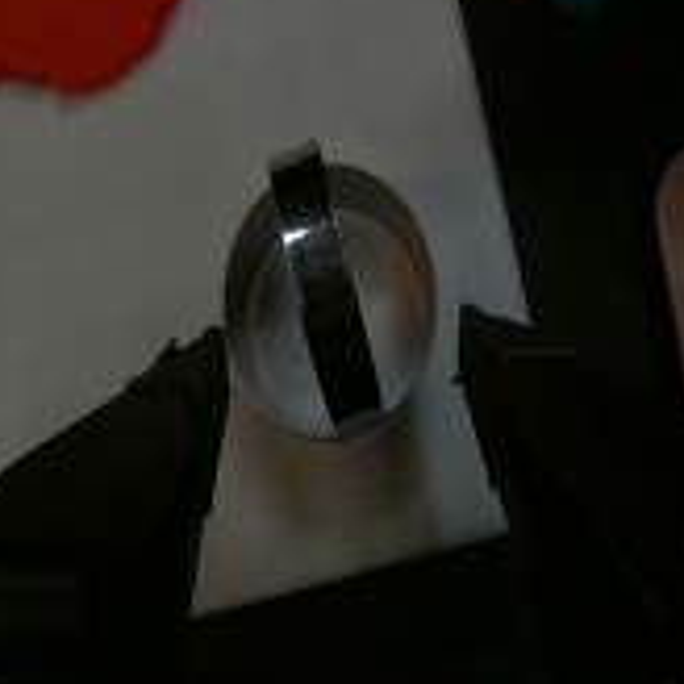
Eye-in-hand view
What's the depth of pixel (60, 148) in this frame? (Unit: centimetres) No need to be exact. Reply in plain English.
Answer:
The depth of pixel (60, 148) is 20 cm.
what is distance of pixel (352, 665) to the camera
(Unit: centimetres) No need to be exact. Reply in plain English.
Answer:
The z-distance from the camera to pixel (352, 665) is 18 cm.
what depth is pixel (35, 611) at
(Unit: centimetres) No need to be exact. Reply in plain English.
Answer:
From the lens, pixel (35, 611) is about 7 cm away.
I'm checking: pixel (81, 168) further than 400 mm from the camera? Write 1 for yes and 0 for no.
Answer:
0
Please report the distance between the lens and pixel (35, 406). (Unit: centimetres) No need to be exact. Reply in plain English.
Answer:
Measured from the camera, pixel (35, 406) is 19 cm away.
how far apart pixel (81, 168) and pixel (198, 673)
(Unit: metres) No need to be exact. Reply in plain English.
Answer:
Pixel (81, 168) and pixel (198, 673) are 0.12 m apart.
